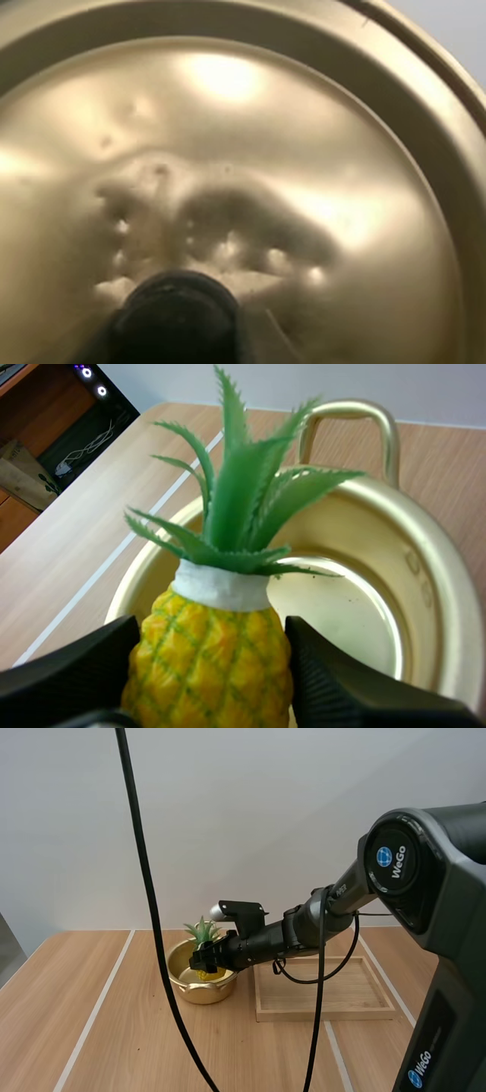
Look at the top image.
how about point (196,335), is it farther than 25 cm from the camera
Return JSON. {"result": false}
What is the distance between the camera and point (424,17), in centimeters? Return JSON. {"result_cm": 45.3}
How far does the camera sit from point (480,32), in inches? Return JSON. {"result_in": 18.2}
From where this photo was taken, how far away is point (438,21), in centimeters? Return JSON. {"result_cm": 45.5}
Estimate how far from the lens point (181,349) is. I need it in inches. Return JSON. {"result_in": 4.5}
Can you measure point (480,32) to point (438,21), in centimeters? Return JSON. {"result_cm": 3.7}
